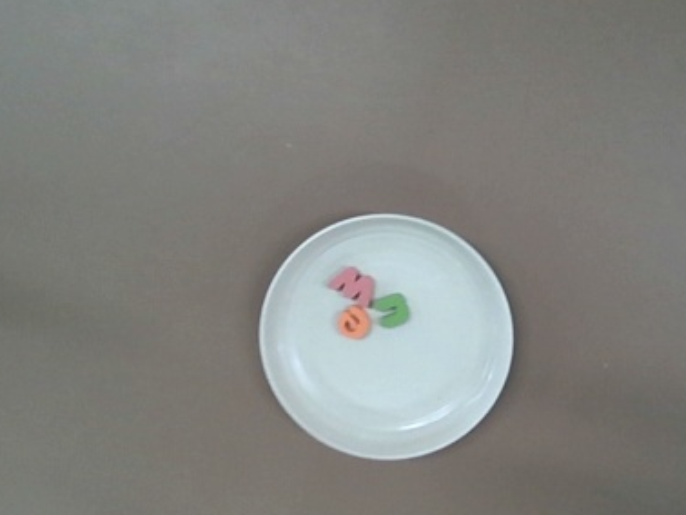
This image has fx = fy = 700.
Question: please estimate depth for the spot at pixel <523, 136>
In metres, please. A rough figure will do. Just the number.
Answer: 0.54

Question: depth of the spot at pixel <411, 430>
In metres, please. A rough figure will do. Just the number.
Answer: 0.57

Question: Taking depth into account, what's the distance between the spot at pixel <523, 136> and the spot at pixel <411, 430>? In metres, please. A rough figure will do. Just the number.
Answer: 0.25

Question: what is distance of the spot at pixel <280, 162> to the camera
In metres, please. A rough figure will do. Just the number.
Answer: 0.57

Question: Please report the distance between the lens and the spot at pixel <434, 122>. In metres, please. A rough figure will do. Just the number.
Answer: 0.54

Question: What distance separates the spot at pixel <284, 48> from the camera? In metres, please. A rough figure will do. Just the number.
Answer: 0.56

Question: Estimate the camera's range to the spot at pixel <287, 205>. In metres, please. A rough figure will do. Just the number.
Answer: 0.57

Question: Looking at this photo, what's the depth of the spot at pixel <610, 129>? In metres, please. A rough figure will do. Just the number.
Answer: 0.53

